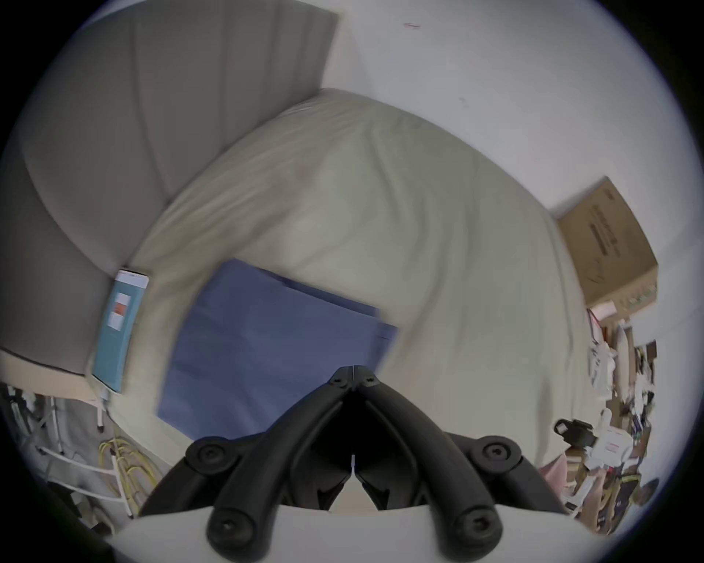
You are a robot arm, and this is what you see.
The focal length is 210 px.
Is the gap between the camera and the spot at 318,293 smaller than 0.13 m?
No.

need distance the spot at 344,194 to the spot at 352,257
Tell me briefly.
Around 0.138 m.

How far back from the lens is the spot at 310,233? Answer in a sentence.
That's 0.307 m.

